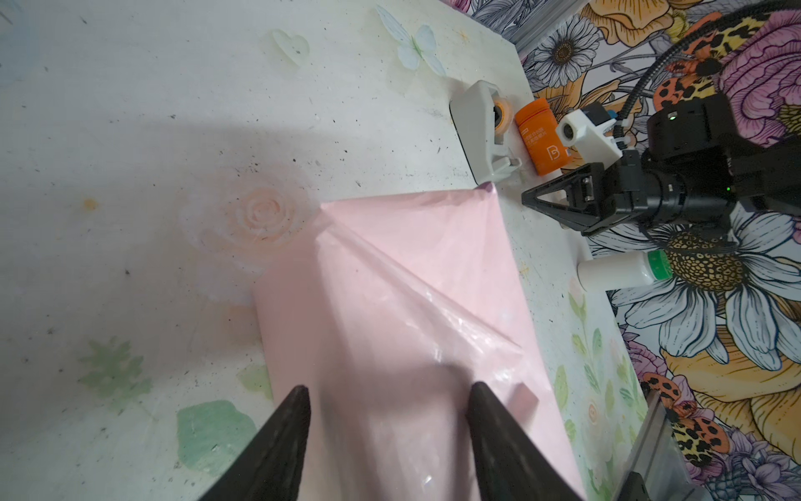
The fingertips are 4.5 inches off the tabletop.
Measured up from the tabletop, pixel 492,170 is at 1.0 inches.
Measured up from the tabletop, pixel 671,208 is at 5.9 inches.
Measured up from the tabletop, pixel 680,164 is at 6.5 inches.
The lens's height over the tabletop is 8.0 inches.
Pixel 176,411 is 0.0 inches above the tabletop.
